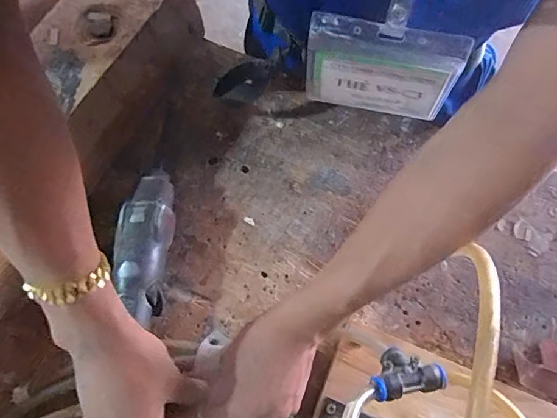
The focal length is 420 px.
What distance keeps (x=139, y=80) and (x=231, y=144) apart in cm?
12.5

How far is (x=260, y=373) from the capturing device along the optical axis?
13.14 inches

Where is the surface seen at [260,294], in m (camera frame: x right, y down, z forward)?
(-0.019, 0.088, 0.432)

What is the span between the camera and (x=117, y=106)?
17.92 inches

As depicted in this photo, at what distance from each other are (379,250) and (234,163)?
0.245 m

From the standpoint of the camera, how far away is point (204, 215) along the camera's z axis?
1.528ft

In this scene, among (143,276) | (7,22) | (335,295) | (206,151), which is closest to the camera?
(7,22)

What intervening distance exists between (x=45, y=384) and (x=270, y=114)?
366 mm

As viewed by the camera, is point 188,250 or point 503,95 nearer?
point 503,95

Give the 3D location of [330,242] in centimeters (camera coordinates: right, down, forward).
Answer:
(5.7, 3.7, 45.2)

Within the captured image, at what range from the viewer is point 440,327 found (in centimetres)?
41.8

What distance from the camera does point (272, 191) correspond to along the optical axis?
1.568ft

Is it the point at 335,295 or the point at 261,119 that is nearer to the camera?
the point at 335,295

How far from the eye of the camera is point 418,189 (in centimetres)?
28.3

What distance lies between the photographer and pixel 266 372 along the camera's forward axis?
0.332 m

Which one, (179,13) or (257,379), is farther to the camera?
(179,13)

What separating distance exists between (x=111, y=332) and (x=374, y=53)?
0.259m

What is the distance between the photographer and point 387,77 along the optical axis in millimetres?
283

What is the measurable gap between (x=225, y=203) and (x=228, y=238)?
43mm

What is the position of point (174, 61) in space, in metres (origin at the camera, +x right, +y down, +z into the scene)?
(-0.130, -0.184, 0.521)

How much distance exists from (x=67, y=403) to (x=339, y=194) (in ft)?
1.089

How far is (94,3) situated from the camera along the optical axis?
1.499 feet

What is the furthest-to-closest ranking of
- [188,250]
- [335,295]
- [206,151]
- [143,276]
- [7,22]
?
[206,151] → [188,250] → [143,276] → [335,295] → [7,22]
